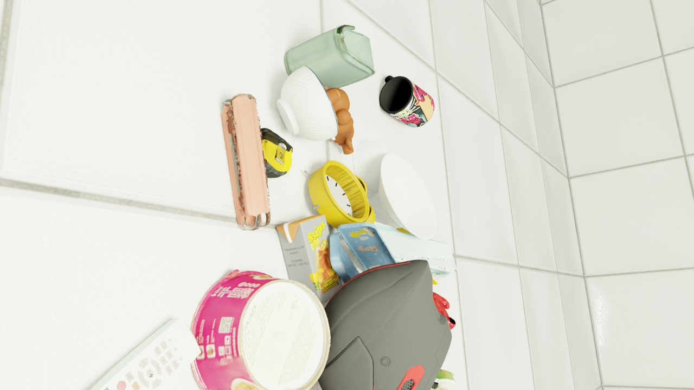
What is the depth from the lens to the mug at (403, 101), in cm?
108.1
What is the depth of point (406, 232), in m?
0.974
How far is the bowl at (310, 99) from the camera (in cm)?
76.6
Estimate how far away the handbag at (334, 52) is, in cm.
82.4
